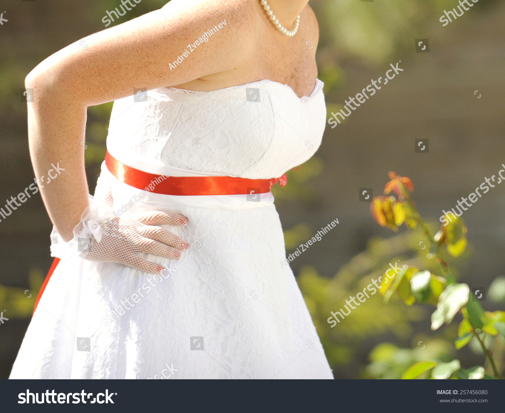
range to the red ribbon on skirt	46.8 inches
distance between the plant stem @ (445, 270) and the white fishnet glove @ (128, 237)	23.6 inches
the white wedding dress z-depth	47.4 inches
